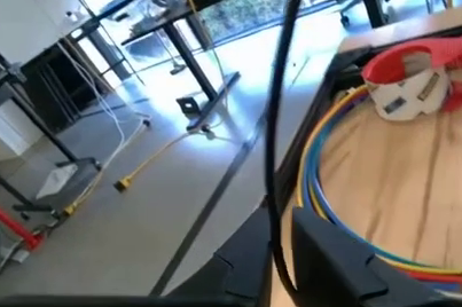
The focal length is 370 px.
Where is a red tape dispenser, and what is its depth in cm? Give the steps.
Position in the image: (432, 75)
Edge pixels: (426, 37), (441, 108)
Apparent size = √((441 - 426)² + (108 - 37)²) = 73 px
Physical size ≈ 8.2 cm
Distance from the camera = focal length × physical size / apparent size = 370 × 8.2 / 73 = 41.6 cm
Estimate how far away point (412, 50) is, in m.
0.42
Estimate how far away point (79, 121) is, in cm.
439.3
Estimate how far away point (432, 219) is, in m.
0.31
